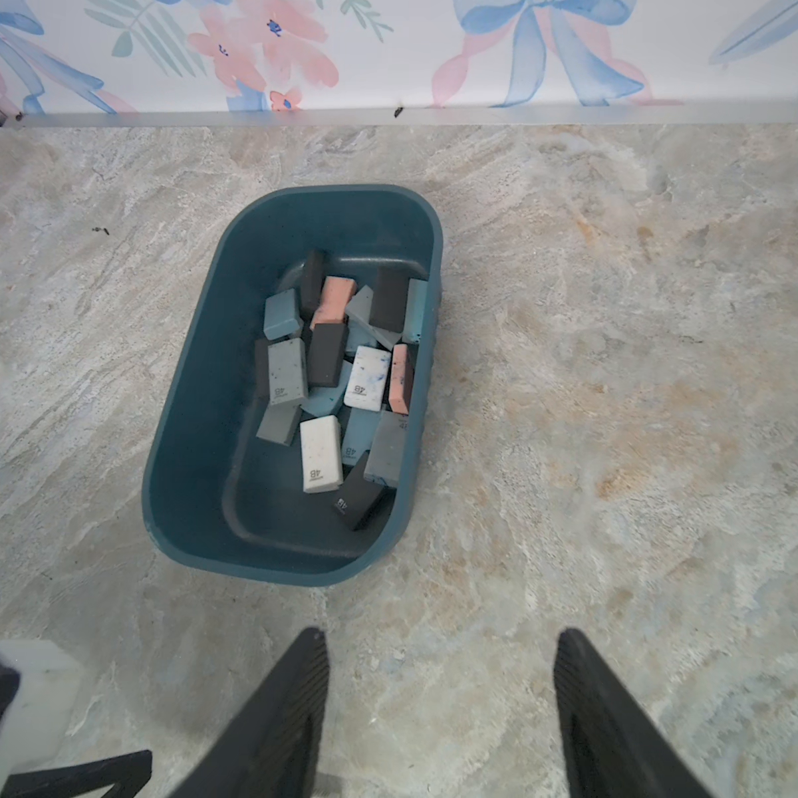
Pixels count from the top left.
Input: L/R offset to the boxed erasers from the tips? In millimetres, please. Leave out the unit. Use signs: + is right.
Output: -83
Input: What depth would a depth sensor at the camera report for the boxed erasers? In millimetres, please. Leave out the unit.
Output: 300
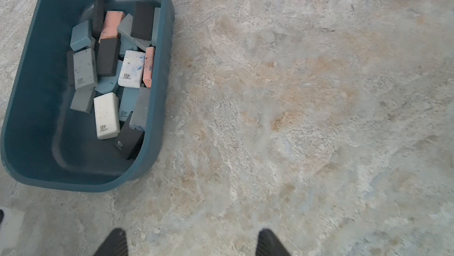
Input: L/R offset to the storage box at pixel (x=28, y=89) from the tips? In millimetres, please. Leave out the unit. Use signs: + is right.
Output: -186
Input: What depth would a depth sensor at the camera report for the storage box at pixel (x=28, y=89)? In millimetres, please. Leave out the unit.
Output: 290
